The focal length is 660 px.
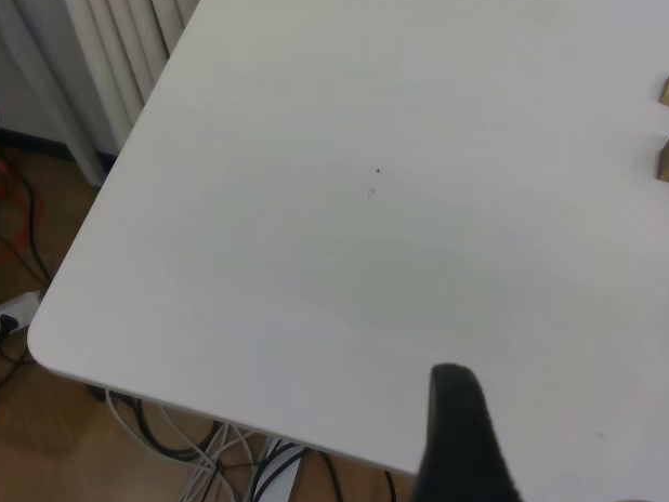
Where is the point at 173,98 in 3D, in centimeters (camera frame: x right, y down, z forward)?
(-14.5, -13.8, 60.8)

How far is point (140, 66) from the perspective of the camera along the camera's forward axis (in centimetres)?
118.2

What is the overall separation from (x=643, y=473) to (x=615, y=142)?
0.277m

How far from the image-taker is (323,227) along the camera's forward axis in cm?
54.2

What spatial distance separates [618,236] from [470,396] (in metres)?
0.470

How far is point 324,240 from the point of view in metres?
0.537

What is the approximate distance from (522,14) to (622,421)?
39.3cm

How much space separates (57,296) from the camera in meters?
0.519

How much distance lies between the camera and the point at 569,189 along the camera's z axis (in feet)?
1.815

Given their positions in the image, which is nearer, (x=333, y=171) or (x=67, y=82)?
(x=333, y=171)

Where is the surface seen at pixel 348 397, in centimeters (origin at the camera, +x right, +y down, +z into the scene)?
(1.0, 10.6, 47.7)

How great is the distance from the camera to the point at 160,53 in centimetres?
116.5

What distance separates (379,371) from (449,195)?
165 millimetres

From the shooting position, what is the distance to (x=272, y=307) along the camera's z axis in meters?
0.510

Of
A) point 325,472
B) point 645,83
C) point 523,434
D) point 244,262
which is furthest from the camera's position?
point 325,472

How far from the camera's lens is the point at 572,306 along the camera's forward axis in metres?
0.505

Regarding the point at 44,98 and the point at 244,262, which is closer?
the point at 244,262

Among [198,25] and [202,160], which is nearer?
[202,160]

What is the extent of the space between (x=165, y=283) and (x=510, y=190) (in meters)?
0.292

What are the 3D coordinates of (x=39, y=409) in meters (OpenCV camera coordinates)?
(-0.696, 0.376, 1.585)

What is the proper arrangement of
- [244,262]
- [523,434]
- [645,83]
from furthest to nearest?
[645,83] → [244,262] → [523,434]

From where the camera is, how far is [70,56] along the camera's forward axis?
145.9cm

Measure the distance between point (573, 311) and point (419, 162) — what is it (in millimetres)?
176
